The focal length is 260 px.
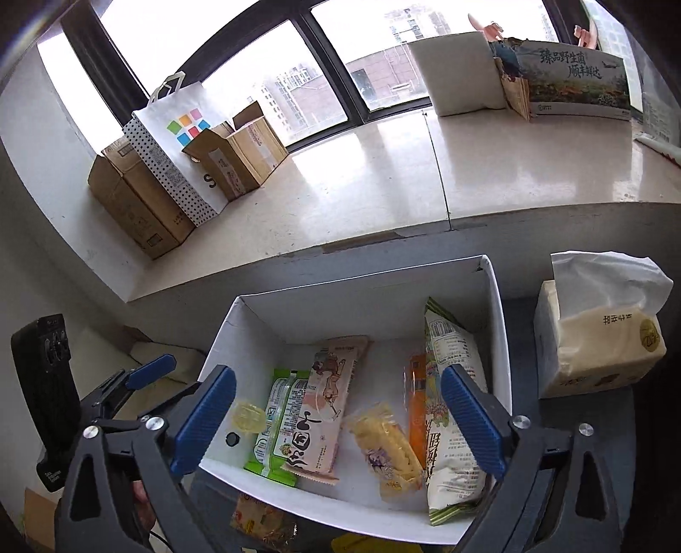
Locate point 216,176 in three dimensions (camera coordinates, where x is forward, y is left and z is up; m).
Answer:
(0.600, 0.320, 0.316)

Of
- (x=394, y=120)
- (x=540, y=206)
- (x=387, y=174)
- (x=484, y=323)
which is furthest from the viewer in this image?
(x=394, y=120)

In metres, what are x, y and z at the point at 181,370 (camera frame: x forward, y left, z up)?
(0.714, 0.497, -0.246)

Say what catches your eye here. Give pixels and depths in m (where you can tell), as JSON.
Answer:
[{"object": "tall white-green bag", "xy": [451, 409], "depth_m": 0.095}, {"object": "orange packet", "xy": [415, 396], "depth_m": 0.243}, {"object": "pink packet", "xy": [326, 409], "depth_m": 0.268}, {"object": "paper bag", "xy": [179, 149], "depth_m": 0.522}, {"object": "tissue pack", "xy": [596, 336]}, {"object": "yellow round-cracker pack", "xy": [390, 453], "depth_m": 0.192}]

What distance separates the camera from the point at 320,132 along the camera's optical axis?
687mm

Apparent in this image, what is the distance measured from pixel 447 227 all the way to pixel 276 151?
63.5 centimetres

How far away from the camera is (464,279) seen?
20.6 cm

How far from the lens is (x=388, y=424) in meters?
0.204

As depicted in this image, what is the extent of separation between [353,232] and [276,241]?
122 mm

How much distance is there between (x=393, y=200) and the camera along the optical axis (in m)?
0.281

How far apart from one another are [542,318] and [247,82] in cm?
91.3

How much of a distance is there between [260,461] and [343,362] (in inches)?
6.51

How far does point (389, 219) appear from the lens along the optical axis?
0.856ft

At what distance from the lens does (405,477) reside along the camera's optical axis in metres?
0.183

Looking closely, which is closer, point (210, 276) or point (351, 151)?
point (210, 276)

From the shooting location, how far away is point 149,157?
0.494 meters

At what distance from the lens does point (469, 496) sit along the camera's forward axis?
126mm

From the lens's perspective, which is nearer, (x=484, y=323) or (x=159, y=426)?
(x=159, y=426)
